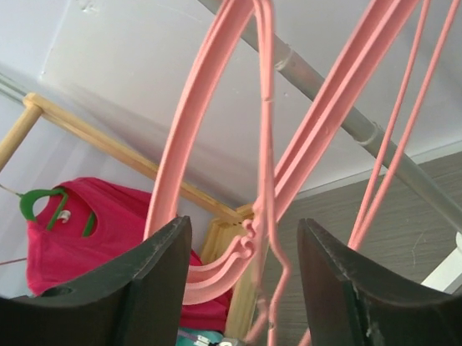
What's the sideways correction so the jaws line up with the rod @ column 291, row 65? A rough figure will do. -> 4 centimeters right or so.
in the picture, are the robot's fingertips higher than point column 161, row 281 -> Yes.
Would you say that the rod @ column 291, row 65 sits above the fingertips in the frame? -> Yes.
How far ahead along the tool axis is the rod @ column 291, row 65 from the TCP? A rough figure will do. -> 19 centimeters in the pointing direction.
